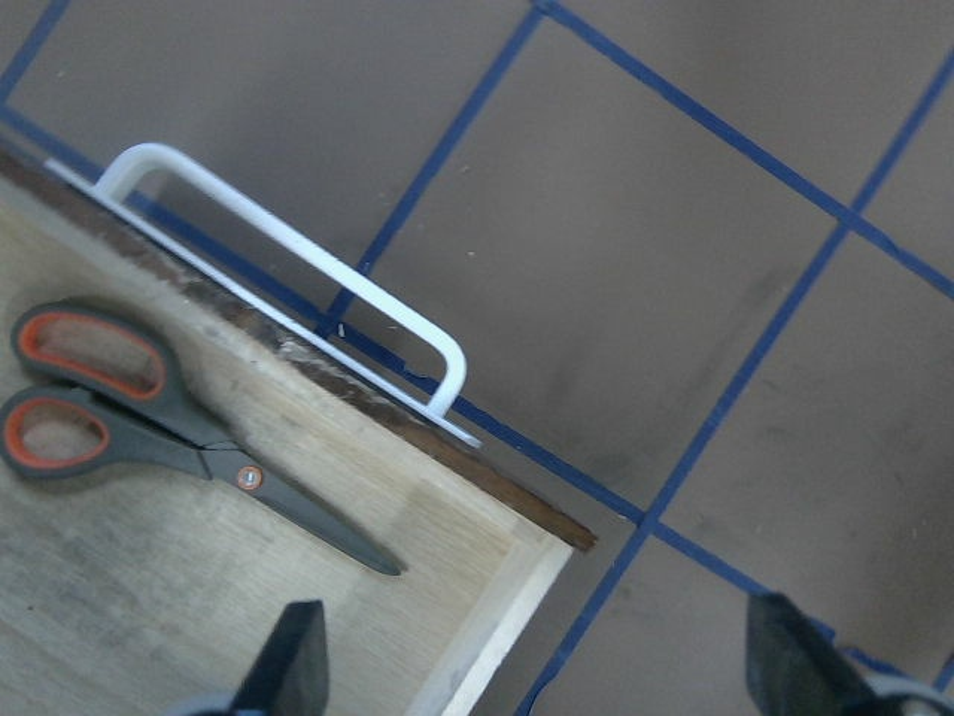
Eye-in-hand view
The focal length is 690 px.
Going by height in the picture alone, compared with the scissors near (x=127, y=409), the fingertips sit lower.
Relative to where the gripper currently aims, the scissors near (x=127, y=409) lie 17 centimeters to the left and 2 centimeters up.
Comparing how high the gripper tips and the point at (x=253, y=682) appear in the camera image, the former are higher.
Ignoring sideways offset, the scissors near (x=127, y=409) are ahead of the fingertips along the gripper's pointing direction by 15 centimeters.
